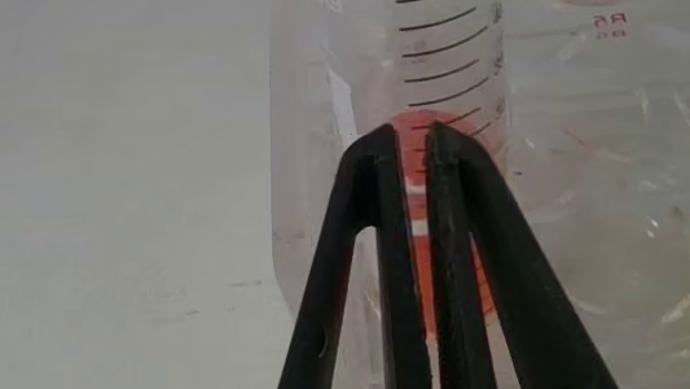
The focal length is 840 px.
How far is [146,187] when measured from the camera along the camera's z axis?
0.236m

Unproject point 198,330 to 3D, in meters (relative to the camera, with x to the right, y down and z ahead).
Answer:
(-0.037, 0.034, 0.210)

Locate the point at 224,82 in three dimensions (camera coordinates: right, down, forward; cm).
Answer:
(-3.7, -3.4, 25.5)

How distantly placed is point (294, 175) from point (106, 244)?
0.178 feet

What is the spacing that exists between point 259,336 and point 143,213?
0.052m

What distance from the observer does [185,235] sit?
22.5 centimetres

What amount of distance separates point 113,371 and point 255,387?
36 mm

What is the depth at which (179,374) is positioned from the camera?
203 millimetres

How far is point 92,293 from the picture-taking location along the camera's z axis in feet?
0.718

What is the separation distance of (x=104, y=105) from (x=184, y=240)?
0.058 meters

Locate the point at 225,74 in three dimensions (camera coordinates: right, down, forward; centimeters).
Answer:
(-3.7, -3.7, 25.7)

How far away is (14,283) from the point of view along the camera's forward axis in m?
0.223

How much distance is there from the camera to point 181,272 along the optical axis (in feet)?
0.719

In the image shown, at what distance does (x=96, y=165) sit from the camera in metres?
0.243

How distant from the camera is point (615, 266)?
0.638 feet

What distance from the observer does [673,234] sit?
7.77 inches
